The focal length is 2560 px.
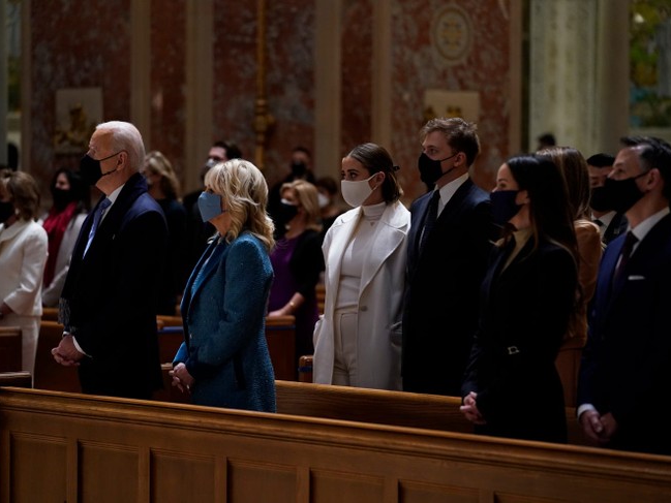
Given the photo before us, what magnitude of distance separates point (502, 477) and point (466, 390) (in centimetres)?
100

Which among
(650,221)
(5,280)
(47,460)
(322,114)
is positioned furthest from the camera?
(322,114)

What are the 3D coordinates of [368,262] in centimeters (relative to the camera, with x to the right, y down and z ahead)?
(15, 5, 1145)

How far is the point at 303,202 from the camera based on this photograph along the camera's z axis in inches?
662

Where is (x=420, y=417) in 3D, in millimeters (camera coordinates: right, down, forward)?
(335, 658, 10124)

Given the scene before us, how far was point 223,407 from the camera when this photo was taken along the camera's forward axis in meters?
9.97

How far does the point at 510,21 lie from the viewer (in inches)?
1082

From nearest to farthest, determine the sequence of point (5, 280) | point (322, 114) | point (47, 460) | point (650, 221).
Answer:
point (650, 221) → point (47, 460) → point (5, 280) → point (322, 114)

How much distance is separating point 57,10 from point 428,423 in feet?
57.5

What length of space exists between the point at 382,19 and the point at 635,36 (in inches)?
444

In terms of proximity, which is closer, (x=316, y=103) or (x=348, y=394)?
(x=348, y=394)

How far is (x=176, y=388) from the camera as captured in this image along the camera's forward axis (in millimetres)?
11588

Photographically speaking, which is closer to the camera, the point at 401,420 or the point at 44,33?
the point at 401,420

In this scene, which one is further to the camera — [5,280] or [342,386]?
[5,280]

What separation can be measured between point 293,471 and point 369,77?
17.7 metres

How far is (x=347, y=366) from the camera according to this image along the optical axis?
11.5 meters

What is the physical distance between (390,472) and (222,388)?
185cm

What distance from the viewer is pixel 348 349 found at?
37.6 feet

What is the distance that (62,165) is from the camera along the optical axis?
2687 cm

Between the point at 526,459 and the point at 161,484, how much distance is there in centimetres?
207

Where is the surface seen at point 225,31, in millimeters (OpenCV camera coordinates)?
(-1114, -2238, 26050)

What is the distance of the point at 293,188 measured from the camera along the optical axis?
56.9 feet

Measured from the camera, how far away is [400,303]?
1148cm
